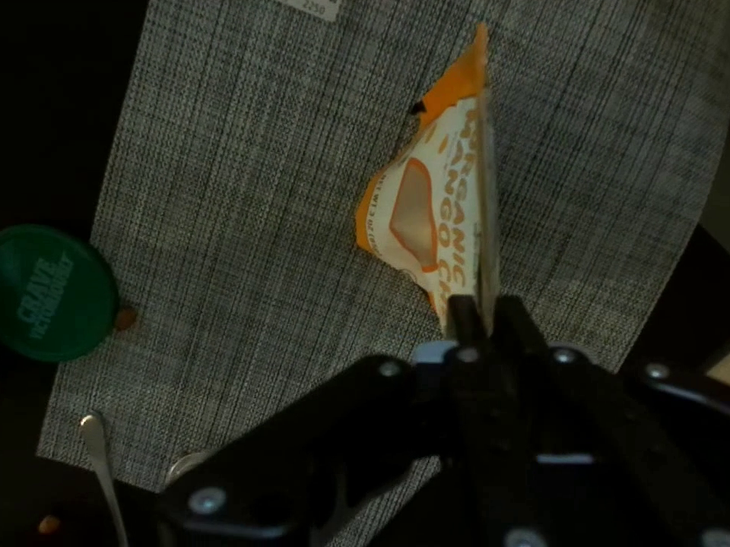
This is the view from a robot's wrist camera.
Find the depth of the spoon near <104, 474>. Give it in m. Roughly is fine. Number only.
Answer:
0.38
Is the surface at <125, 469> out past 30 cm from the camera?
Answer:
Yes.
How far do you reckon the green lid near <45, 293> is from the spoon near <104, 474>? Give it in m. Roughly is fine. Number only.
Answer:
0.13
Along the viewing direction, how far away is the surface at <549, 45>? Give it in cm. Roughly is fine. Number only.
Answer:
30
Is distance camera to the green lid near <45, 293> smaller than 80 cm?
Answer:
Yes.
